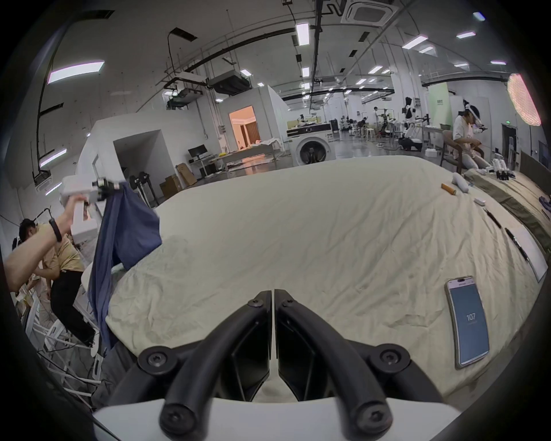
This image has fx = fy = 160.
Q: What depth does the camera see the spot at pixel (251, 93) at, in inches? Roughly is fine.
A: about 216 inches
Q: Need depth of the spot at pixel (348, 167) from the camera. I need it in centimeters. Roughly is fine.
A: about 79 centimeters
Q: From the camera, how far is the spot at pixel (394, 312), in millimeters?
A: about 174 millimeters
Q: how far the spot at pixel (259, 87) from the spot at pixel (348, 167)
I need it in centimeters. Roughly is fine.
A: about 707 centimeters
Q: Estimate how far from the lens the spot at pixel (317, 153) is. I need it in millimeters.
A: about 2059 millimeters
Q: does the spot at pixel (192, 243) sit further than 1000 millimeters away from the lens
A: no
